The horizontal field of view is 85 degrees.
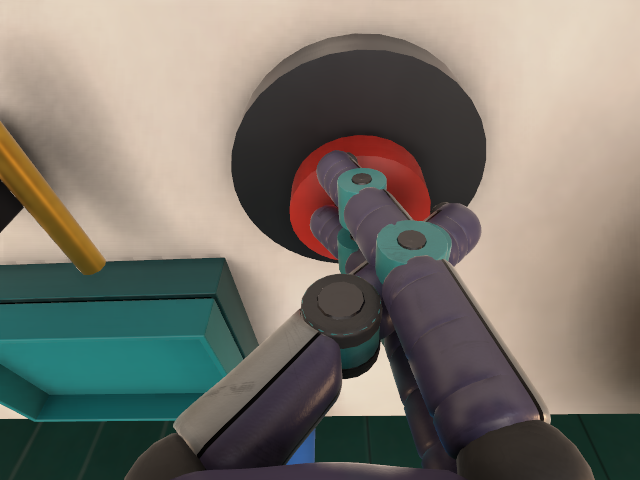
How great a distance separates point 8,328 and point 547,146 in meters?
0.292

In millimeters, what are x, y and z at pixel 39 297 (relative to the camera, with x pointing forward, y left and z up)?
(206, 165, -34)

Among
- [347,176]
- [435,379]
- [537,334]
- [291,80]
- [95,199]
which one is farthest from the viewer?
[537,334]

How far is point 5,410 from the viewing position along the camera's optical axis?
16.76 inches

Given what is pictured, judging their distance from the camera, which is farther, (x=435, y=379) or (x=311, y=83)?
(x=311, y=83)

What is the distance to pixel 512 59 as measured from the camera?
0.136 meters

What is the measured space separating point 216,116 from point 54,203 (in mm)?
75

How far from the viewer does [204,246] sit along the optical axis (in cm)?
21.3

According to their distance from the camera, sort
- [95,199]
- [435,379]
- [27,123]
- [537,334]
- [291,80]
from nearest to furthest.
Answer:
[435,379], [291,80], [27,123], [95,199], [537,334]

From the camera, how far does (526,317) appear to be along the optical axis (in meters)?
0.265

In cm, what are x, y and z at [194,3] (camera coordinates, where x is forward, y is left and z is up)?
(12.4, 4.4, 8.3)

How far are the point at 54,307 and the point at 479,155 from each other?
9.31 inches

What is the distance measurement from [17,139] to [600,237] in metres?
0.309

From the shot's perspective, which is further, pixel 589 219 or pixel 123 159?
pixel 589 219

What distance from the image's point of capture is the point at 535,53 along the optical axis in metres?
0.134

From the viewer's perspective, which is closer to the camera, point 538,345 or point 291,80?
point 291,80

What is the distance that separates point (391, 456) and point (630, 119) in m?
0.807

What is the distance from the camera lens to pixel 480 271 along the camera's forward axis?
0.744 feet

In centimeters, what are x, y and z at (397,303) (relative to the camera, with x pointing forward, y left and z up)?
(6.6, -1.5, -1.2)

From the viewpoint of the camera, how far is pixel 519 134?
15.8 cm

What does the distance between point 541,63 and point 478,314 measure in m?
0.127

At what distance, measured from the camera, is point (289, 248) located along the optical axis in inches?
7.37

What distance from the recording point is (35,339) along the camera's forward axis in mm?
187
